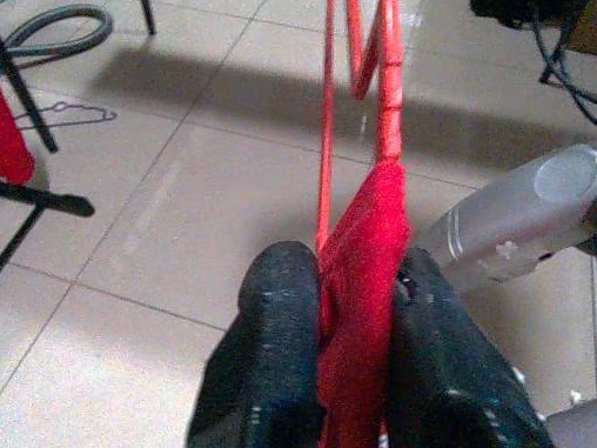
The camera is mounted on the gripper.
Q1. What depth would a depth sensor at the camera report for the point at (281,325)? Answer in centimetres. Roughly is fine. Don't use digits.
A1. seven centimetres

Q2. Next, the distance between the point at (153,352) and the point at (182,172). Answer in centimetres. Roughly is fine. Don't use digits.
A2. forty-six centimetres

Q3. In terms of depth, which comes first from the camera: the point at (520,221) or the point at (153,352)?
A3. the point at (520,221)

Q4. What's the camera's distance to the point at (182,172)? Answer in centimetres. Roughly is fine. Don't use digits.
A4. one hundred twenty-one centimetres

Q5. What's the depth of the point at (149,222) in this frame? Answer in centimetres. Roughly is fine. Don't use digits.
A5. one hundred twelve centimetres

